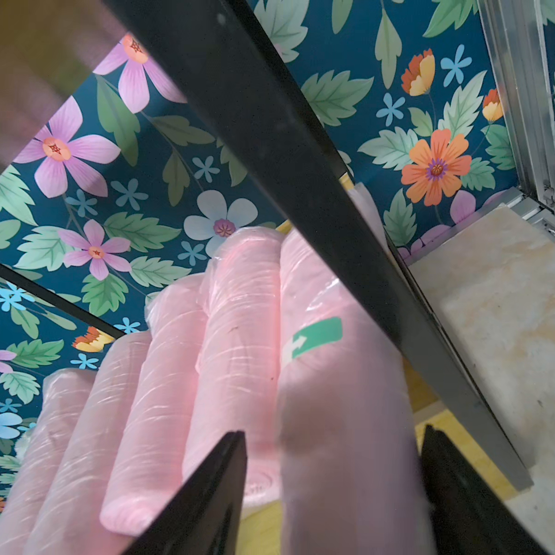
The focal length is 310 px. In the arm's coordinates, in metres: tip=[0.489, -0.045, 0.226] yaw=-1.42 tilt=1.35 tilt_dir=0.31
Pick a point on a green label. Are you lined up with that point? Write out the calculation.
Green label: at (315, 336)
Spot straight below the gripper: (340, 450)
Error right in the image ≈ 0.003 m
Error up in the image ≈ 0.026 m
Image right, in the arm's axes = (cos(yaw), sin(yaw)) = (cos(-1.42), sin(-1.42)) = (0.150, -0.989)
Image up, in the arm's axes = (-sin(yaw), cos(yaw)) = (0.989, 0.150)
Move = error right * image right + error up * image up = 0.003 * (0.150, -0.989) + 0.026 * (0.989, 0.150) = (0.026, 0.001) m
New position = tip + move = (0.489, -0.045) + (0.026, 0.001) = (0.515, -0.044) m
Length of the move = sqrt(0.026^2 + 0.001^2) = 0.026 m
Lined up (within 0.02 m)? 0.026 >= 0.02, so no
